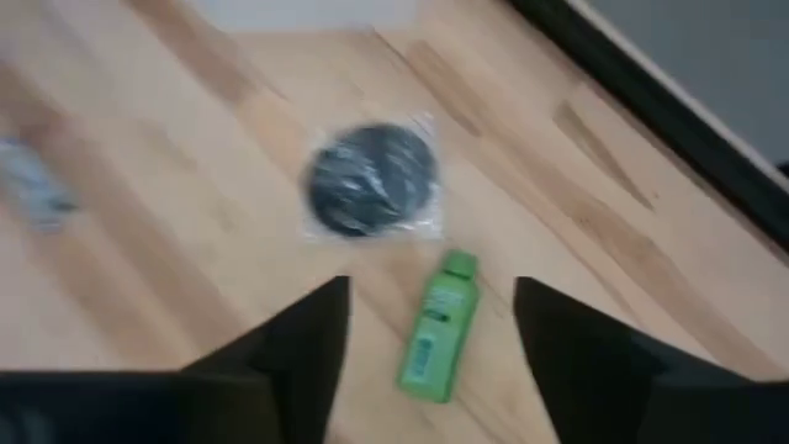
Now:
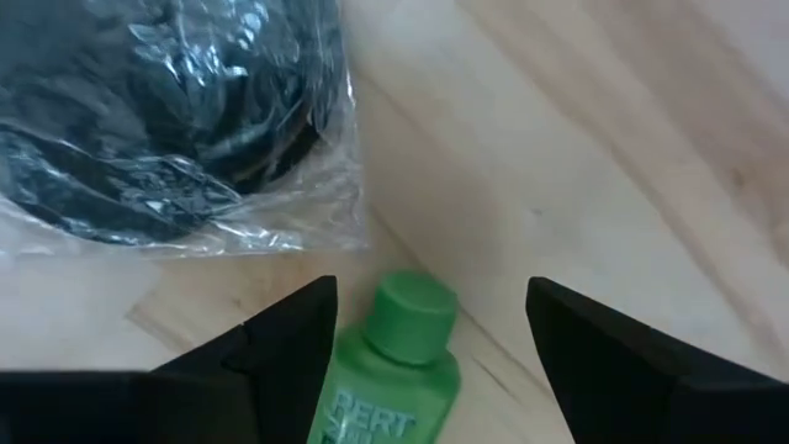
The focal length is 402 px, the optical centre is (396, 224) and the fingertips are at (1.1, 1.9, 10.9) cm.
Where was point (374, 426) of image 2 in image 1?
[447, 300]
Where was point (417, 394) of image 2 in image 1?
[464, 287]
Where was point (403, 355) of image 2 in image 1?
[458, 272]
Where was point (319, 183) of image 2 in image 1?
[424, 217]
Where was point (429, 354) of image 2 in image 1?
[468, 272]
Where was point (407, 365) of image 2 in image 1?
[460, 276]
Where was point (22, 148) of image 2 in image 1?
[325, 208]
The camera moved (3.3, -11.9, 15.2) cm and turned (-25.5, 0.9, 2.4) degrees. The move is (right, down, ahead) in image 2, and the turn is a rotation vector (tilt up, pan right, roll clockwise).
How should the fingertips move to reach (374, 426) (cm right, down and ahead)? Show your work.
Match in image 1: (447, 300)
Lens distortion: small
With the camera's turn undone = (447, 300) rotated by (25.5, -0.9, -2.4) degrees = (441, 116)
Shift in y = 116 - 426 = -310 px
Pixels from centre = 116 - 224 = -108 px
Depth = (focal length * move down - pixels from centre * move ahead) / shift = (402 * (-11.9) - (-108) * 15.2) / (-310) = (-4783.8 - (-1641.6)) / (-310) = -3142.2 / (-310) = 10.1 cm
Right of the camera = (x - centre x) * depth / focal length = (374 - 396) * 10.1 / 402 = -0.6 cm
Down from the camera = (y - centre y) * depth / focal length = (426 - 224) * 10.1 / 402 = 5.1 cm
Offset = (right, down, depth) - fingertips = (-0.6, 5.1, 10.1) - (1.1, 1.9, 10.9) = (-1.7, 3.2, -0.8) cm
Between the fingers? no
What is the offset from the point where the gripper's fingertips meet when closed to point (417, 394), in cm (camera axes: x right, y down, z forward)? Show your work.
Match in image 1: (464, 287)
Lens distortion: small
With the camera's turn undone = (464, 287) rotated by (25.5, -0.9, -2.4) degrees = (458, 101)
Shift in y = 101 - 394 = -293 px
Pixels from centre = 101 - 224 = -123 px
Depth = (focal length * move down - pixels from centre * move ahead) / shift = (402 * (-11.9) - (-123) * 15.2) / (-293) = (-4783.8 - (-1869.6)) / (-293) = -2914.2 / (-293) = 9.9 cm
Right of the camera = (x - centre x) * depth / focal length = (417 - 396) * 9.9 / 402 = 0.5 cm
Down from the camera = (y - centre y) * depth / focal length = (394 - 224) * 9.9 / 402 = 4.2 cm
Offset = (right, down, depth) - fingertips = (0.5, 4.2, 9.9) - (1.1, 1.9, 10.9) = (-0.6, 2.3, -1.0) cm
Between the fingers? no
